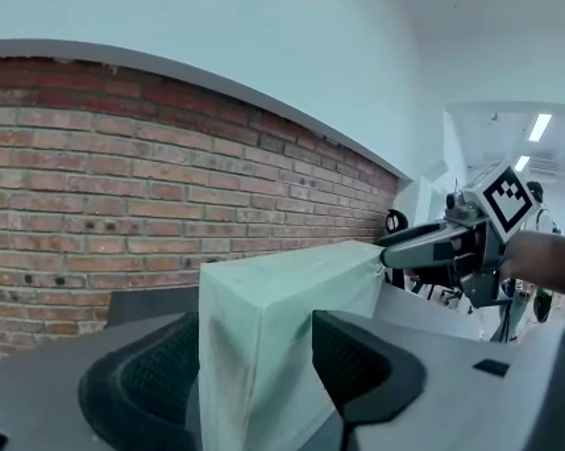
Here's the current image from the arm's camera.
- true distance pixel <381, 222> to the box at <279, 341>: 162.6 centimeters
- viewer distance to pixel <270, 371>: 8.9 centimeters
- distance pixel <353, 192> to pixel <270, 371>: 120.1 centimeters
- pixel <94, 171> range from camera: 39.6 centimeters
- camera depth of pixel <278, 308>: 8.7 centimeters
